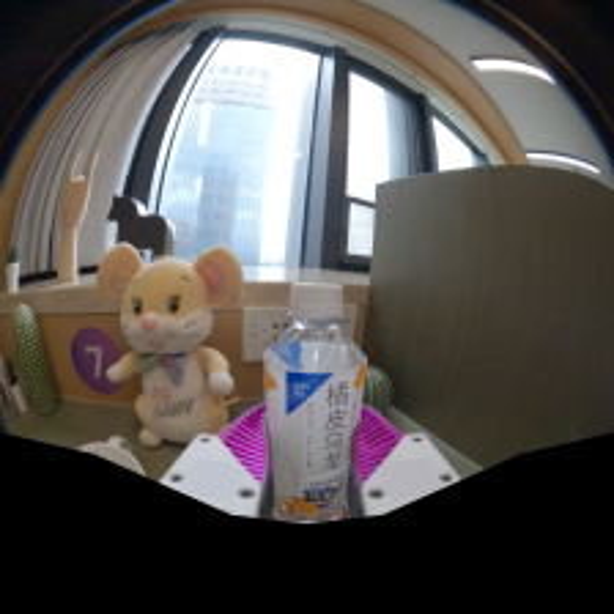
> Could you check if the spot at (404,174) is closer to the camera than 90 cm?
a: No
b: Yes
a: No
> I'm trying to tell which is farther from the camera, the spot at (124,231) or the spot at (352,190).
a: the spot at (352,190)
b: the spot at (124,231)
a: the spot at (352,190)
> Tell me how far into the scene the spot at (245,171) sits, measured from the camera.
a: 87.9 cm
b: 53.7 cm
a: 87.9 cm
